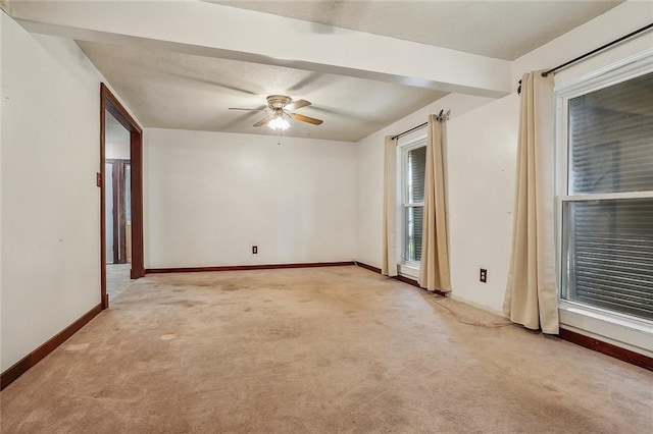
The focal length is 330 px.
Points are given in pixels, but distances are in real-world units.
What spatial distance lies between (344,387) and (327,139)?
4686 mm

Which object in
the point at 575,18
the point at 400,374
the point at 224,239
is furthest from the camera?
the point at 224,239

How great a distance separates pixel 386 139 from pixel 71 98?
3.60m

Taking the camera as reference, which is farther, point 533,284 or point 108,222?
point 108,222

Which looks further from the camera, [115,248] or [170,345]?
[115,248]

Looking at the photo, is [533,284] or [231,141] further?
[231,141]

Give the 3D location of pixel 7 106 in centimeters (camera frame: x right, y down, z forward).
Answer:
(-174, -60, 180)

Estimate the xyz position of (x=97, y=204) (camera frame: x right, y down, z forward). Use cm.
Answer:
(-210, -12, 303)

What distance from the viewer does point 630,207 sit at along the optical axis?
2.16 m

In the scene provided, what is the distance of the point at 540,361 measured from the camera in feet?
6.77

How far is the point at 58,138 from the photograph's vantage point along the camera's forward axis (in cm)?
234

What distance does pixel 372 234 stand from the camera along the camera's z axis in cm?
547

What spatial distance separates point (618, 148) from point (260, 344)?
2804 mm

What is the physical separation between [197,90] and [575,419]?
3917 millimetres

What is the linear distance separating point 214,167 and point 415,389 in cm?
465

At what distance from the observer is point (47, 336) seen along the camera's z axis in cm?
217

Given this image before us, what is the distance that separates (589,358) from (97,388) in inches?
115

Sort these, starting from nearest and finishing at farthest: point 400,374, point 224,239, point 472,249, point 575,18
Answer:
point 400,374 < point 575,18 < point 472,249 < point 224,239

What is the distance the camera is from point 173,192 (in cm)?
525

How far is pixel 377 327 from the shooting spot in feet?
8.80

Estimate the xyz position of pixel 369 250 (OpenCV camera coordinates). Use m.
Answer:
(0.73, 0.56, 5.57)

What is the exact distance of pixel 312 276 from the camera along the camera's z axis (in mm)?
4922

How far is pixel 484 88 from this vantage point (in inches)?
111
